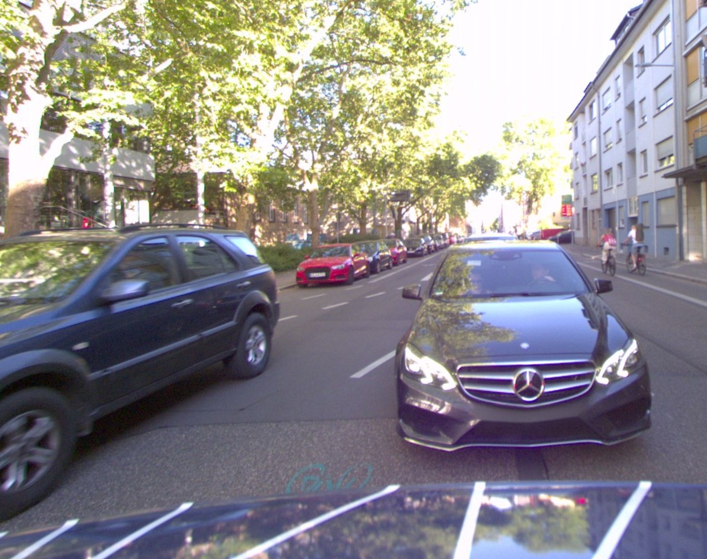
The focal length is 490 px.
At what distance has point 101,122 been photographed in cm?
1335

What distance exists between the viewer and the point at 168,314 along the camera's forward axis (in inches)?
191

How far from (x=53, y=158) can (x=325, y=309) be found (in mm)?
6593

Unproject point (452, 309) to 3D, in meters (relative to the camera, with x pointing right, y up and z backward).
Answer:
(1.13, -0.33, -5.32)

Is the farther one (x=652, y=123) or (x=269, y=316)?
(x=652, y=123)

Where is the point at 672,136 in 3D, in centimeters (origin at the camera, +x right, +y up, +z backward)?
(1430, 639, -1880)

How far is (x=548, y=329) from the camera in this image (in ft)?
11.9

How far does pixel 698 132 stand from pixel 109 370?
17230 millimetres

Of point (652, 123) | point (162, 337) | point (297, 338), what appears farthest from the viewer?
point (652, 123)

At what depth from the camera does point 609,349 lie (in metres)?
3.18

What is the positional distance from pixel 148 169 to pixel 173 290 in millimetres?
32821

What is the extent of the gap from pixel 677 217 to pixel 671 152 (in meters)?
3.50

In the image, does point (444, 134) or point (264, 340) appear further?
point (444, 134)

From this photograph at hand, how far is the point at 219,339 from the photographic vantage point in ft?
17.9

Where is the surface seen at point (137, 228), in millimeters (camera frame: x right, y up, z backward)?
(-12510, 3343, -34569)

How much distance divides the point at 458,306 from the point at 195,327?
255cm

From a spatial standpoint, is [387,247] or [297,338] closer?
[297,338]

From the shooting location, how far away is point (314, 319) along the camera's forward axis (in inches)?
429

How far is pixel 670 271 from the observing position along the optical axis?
15.6 metres

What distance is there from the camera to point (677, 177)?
55.0ft

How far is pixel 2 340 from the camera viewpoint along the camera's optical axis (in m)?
3.83

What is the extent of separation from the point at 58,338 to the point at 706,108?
20.0m

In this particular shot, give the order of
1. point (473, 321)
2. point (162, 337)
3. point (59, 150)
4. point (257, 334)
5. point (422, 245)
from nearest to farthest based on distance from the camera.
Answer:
point (473, 321), point (162, 337), point (257, 334), point (59, 150), point (422, 245)
